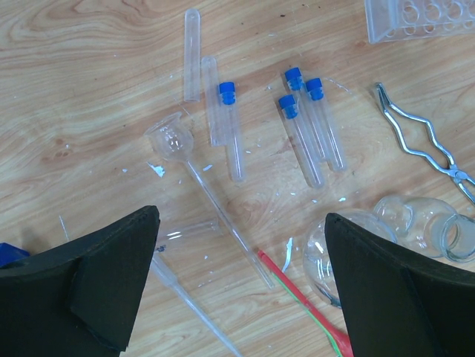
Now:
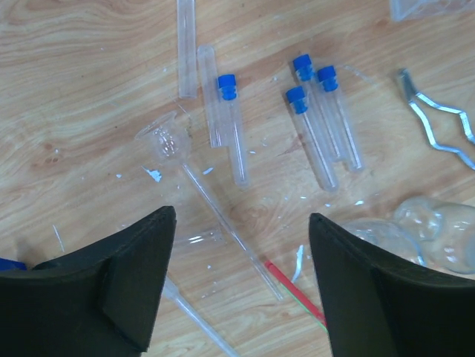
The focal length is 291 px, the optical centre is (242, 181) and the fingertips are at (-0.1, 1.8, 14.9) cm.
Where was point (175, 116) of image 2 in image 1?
[180, 116]
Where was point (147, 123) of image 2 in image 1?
[154, 122]
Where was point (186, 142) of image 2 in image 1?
[189, 141]
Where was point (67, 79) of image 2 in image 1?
[81, 81]
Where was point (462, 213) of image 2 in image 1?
[430, 208]
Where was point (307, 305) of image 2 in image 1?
[296, 293]
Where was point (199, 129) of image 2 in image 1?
[200, 130]
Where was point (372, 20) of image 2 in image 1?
[353, 41]
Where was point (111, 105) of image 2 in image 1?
[121, 106]
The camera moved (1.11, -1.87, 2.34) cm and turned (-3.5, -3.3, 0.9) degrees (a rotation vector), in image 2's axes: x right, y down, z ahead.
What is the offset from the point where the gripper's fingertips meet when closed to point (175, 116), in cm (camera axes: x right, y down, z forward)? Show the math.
Same point in image 1: (180, 116)
Lens distortion: small
Corrected for the turn = (180, 116) rotated by (3.5, 3.3, -0.9) degrees = (195, 99)
Parallax in x = 195 - 175 = 20 px
Pixels from centre = 195 - 242 = -47 px
Depth = (focal length * move right - pixels from centre * move ahead) / parallax = (291 * 1.11 - (-47) * 2.34) / 20 = (323.01 - (-109.98)) / 20 = 432.99 / 20 = 21.6 cm
Right of the camera = (x - centre x) * depth / focal length = (175 - 242) * 21.6 / 291 = -5.0 cm
Down from the camera = (y - centre y) * depth / focal length = (116 - 181) * 21.6 / 291 = -4.8 cm
From the fingertips = (right, down, depth) - fingertips = (-5.0, -4.8, 21.6) - (-0.1, 1.8, 14.9) = (-4.9, -6.6, 6.7) cm
Would closing now pinch that exact spot? no
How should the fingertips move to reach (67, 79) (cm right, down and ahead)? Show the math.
Same point in image 1: (81, 81)
Lens distortion: small
Corrected for the turn = (81, 81) rotated by (3.5, 3.3, -0.9) degrees = (97, 66)
Parallax in x = 97 - 67 = 30 px
Pixels from centre = 97 - 242 = -145 px
Depth = (focal length * move right - pixels from centre * move ahead) / parallax = (291 * 1.11 - (-145) * 2.34) / 30 = (323.01 - (-339.3)) / 30 = 662.31 / 30 = 22.1 cm
Right of the camera ≈ -13.5 cm
Down from the camera ≈ -7.8 cm
From the fingertips = (right, down, depth) - fingertips = (-13.5, -7.8, 22.1) - (-0.1, 1.8, 14.9) = (-13.4, -9.6, 7.2) cm
Would closing now pinch that exact spot? no
